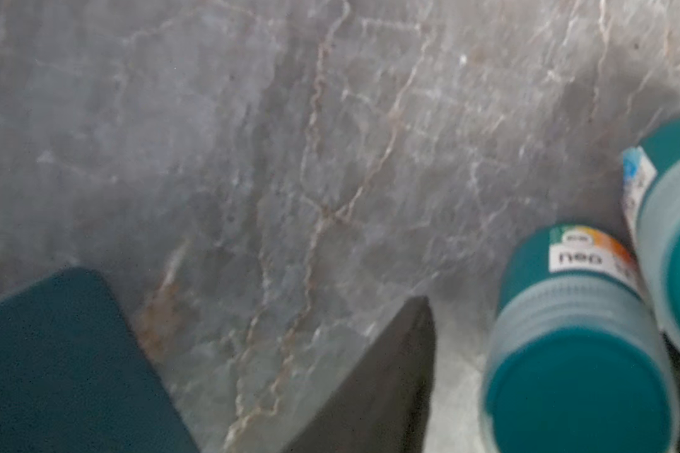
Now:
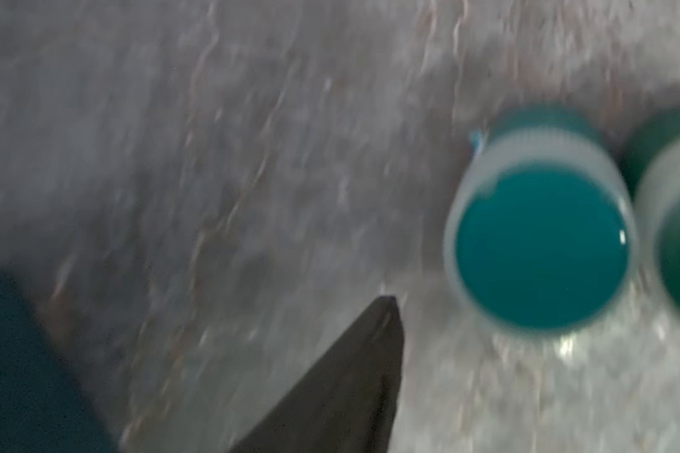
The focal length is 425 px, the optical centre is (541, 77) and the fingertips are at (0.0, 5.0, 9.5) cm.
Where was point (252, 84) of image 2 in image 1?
[382, 60]
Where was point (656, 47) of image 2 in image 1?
out of view
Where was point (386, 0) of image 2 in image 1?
out of view
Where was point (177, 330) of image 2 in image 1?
[290, 324]
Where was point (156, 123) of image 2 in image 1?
[280, 101]
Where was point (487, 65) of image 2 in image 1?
[634, 37]
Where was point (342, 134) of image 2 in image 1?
[476, 112]
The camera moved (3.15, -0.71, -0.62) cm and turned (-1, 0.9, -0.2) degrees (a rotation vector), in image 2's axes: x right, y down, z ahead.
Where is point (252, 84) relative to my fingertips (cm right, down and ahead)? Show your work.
In image 1: (382, 60)
Lens distortion: small
Corrected for the turn = (382, 60) rotated by (1, -0.9, 0.2) degrees = (374, 52)
Shift in x = 374 − 252 = 122 px
Pixels from centre = 374 − 541 = -167 px
Depth = (focal length × move right − pixels from centre × move ahead) ÷ shift = (425 × 3.15 − (-167) × (-0.62)) ÷ 122 = (1338.75 − 103.54) ÷ 122 = 1235.21 ÷ 122 = 10.1 cm
Right of the camera = (x − centre x) × depth ÷ focal length = (252 − 541) × 10.1 ÷ 425 = -6.9 cm
Down from the camera = (y − centre y) × depth ÷ focal length = (84 − 77) × 10.1 ÷ 425 = 0.2 cm
Offset = (right, down, depth) − fingertips = (-6.9, 0.2, 10.1) − (0.0, 5.0, 9.5) = (-6.9, -4.8, 0.6) cm
If I closed now, would that point be between the fingertips? no
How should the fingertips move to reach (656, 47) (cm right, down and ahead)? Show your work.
In image 1: out of view, so can't triangulate
Estimated depth ≈ 9.8 cm
Right of the camera = (x − centre x) × depth ÷ focal length = (656 − 541) × 9.8 ÷ 425 = 2.7 cm
Down from the camera = (y − centre y) × depth ÷ focal length = (47 − 77) × 9.8 ÷ 425 = -0.7 cm
Offset = (right, down, depth) − fingertips = (2.7, -0.7, 9.8) − (0.0, 5.0, 9.5) = (2.7, -5.7, 0.3) cm
If I closed now, would that point be between the fingertips? no
